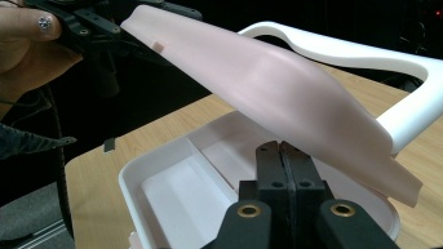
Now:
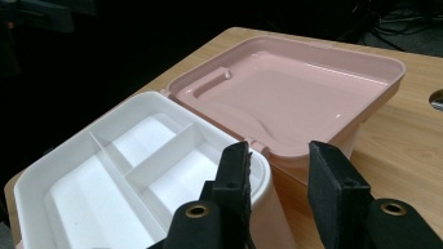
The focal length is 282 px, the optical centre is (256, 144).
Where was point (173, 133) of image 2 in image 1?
hidden
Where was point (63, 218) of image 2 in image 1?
[158, 217]
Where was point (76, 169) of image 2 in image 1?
[167, 170]
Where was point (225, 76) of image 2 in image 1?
hidden
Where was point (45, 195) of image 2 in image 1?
[137, 189]
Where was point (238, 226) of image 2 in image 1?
on the gripper
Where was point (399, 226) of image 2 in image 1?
on the gripper
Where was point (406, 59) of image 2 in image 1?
out of view
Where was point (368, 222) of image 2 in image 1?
on the gripper
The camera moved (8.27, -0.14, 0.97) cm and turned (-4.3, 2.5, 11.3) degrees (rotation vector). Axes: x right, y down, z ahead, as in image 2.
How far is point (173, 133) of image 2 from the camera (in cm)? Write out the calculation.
Same point in image 1: hidden, so can't triangulate
Estimated depth ≈ 28.5 cm
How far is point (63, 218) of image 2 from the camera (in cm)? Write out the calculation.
Same point in image 1: (158, 217)
Lens distortion: small
With the camera's turn undone = (158, 217) rotated by (4.3, -2.5, -11.3) degrees = (160, 215)
Disparity in x = 160 - 63 = 97 px
Pixels from centre = 160 - 256 = -96 px
Depth = (focal length × move right - pixels from centre × move ahead) / disparity = (282 × 8.27 - (-96) × 0.97) / 97 = (2332.14 - (-93.12)) / 97 = 2425.26 / 97 = 25.0 cm
